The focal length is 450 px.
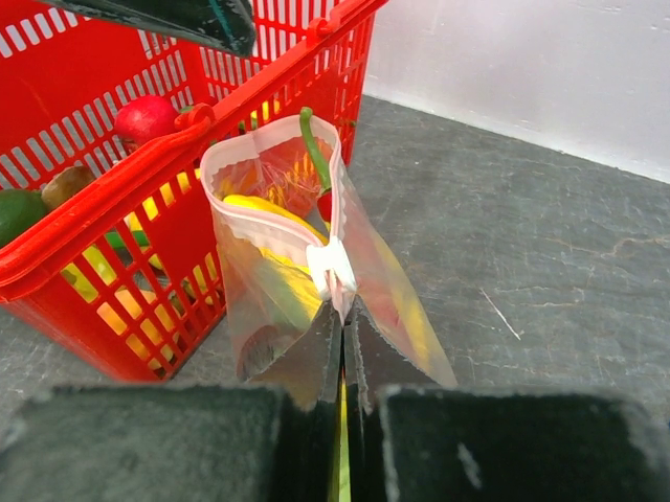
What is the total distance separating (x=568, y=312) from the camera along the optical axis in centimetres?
46.7

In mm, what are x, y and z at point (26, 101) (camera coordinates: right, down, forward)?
(-321, -156, 478)

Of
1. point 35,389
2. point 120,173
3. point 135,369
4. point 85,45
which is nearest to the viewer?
point 120,173

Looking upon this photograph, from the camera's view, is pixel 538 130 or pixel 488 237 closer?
pixel 488 237

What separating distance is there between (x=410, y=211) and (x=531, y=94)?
264 mm

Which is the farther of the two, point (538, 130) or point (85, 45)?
point (538, 130)

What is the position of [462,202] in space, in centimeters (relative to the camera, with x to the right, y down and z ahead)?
(16.4, -6.2, 57.6)

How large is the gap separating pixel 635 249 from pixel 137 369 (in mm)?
546

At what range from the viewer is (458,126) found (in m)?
0.685

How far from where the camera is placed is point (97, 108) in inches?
22.54

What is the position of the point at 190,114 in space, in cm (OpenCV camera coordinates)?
(-8.8, -8.3, 27.8)

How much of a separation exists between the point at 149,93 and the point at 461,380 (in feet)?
1.681

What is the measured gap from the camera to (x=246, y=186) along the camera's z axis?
0.195 meters

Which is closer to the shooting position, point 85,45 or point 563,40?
point 85,45

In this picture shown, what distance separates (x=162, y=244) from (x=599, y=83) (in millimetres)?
581

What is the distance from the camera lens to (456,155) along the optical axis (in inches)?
25.08

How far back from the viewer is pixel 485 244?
52.9 centimetres

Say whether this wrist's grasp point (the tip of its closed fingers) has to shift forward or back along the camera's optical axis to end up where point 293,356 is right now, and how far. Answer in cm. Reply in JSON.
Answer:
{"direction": "back", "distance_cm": 5.6}

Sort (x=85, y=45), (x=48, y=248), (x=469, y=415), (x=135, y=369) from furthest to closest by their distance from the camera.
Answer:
(x=85, y=45) > (x=135, y=369) > (x=48, y=248) > (x=469, y=415)

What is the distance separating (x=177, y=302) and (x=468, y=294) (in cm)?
29.3

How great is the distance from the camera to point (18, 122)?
477 mm

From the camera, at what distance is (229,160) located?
7.53 inches

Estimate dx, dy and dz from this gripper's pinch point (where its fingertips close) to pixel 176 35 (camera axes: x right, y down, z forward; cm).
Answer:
(-6.9, -10.8, 4.1)

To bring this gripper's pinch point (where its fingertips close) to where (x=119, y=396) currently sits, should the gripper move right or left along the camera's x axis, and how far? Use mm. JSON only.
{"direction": "left", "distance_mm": 19}

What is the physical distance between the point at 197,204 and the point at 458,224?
0.335 meters

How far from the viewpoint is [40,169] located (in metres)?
0.508

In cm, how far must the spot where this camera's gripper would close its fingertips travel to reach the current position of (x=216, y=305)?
30.9
